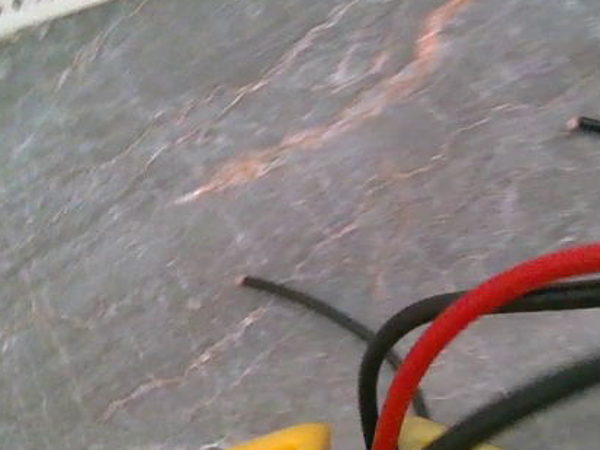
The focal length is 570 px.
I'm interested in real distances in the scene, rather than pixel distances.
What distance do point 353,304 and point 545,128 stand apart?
0.250 feet

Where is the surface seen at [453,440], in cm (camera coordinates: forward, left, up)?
(5.8, -1.6, -2.3)

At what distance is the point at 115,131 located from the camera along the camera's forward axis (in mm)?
212

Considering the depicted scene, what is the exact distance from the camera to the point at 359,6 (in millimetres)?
202

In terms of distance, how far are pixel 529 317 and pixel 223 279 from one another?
89mm

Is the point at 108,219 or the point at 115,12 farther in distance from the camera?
the point at 115,12

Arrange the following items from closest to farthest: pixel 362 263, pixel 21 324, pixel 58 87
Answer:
1. pixel 362 263
2. pixel 21 324
3. pixel 58 87

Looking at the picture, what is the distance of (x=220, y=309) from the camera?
172mm

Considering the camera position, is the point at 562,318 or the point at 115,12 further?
the point at 115,12

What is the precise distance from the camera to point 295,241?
0.568 ft

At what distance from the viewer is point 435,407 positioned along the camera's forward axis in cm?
14.3

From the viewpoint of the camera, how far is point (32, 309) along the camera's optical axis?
192 mm

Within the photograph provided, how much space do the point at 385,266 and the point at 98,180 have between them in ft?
0.354

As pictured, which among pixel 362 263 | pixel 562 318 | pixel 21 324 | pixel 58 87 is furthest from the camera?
pixel 58 87

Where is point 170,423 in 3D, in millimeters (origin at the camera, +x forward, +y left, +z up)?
(163, 36, -56)

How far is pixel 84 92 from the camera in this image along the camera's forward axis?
0.225 metres

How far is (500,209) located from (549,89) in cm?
4.2

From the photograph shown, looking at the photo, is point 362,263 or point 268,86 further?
point 268,86

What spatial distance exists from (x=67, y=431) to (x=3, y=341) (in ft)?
0.134

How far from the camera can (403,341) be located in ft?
0.506

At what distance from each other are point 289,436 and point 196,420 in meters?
0.085

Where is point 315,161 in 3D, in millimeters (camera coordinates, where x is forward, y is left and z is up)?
(182, -5, 20)

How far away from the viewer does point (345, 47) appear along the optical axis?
0.645 ft
